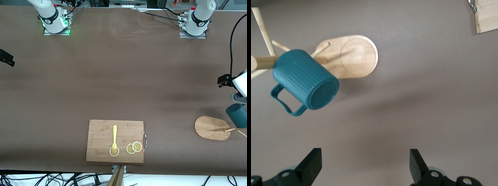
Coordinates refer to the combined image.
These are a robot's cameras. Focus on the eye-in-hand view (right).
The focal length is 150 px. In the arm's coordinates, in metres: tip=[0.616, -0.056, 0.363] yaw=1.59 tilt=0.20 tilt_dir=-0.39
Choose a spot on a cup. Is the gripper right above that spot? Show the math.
Cup: at (303, 81)
Where the gripper would land: (381, 84)
Gap right in the picture: about -0.122 m
Gap up in the picture: about 0.058 m
Picture right, in the arm's axes = (cos(yaw), sin(yaw)) = (cos(1.59), sin(1.59)) = (-0.019, 1.000)
Picture up, in the arm's axes = (-sin(yaw), cos(yaw)) = (-1.000, -0.019)
Move = gap right * picture right + gap up * picture up = -0.122 * (-0.019, 1.000) + 0.058 * (-1.000, -0.019) = (-0.056, -0.123) m
Target = tip + move = (0.616, -0.056) + (-0.056, -0.123) = (0.560, -0.179) m
Length of the move = sqrt((-0.056)^2 + (-0.123)^2) = 0.135 m
Lined up (within 0.02 m)? 0.135 >= 0.02, so no
